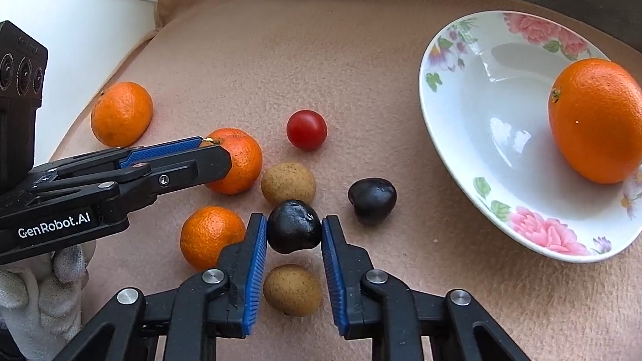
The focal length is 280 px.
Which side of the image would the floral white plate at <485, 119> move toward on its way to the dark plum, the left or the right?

Left.

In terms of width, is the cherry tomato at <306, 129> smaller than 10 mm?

No.

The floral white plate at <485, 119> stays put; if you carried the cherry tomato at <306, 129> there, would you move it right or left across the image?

Right.

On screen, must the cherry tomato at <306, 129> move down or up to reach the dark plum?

Down.

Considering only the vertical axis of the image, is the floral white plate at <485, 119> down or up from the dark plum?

Up.

